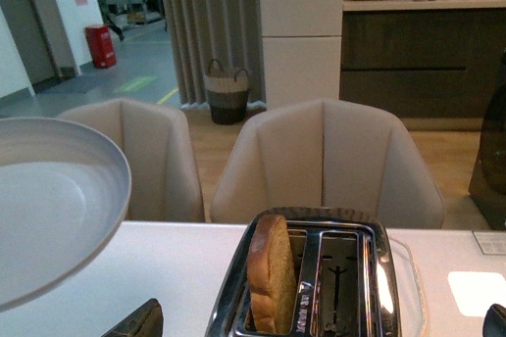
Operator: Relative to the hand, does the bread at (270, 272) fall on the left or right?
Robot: Left.
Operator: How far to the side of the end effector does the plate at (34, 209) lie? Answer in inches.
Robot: Left by 8.6 in.
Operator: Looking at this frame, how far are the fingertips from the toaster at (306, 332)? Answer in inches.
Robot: 8.5 in.
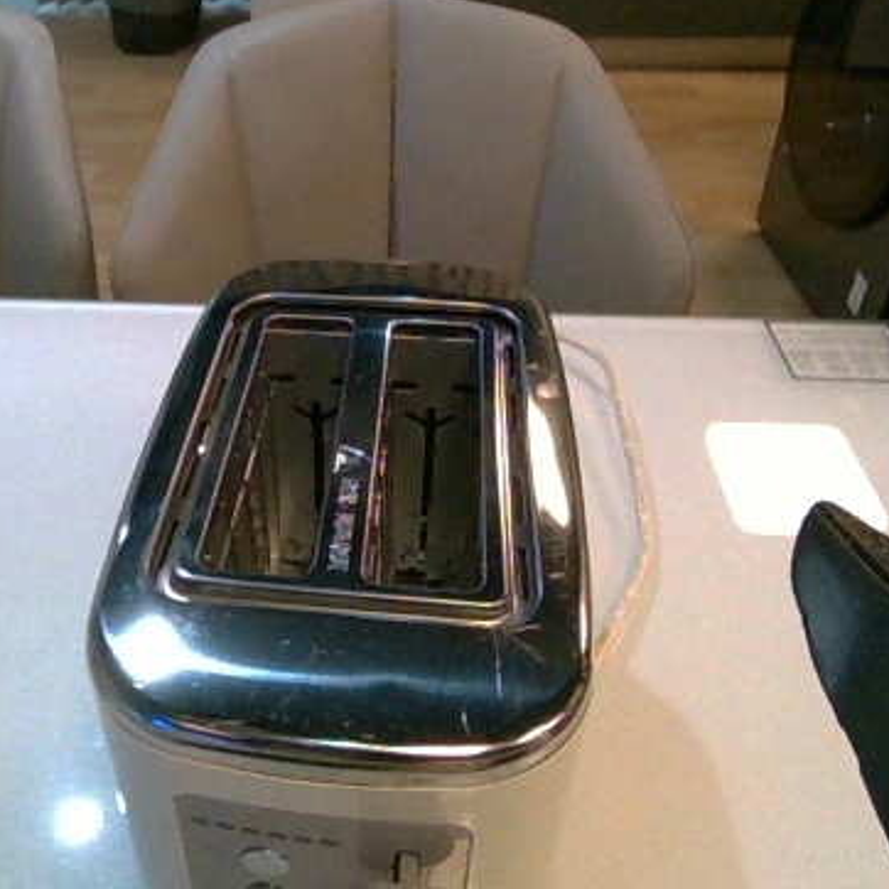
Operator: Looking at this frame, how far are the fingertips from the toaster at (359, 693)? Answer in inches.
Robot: 7.6 in.
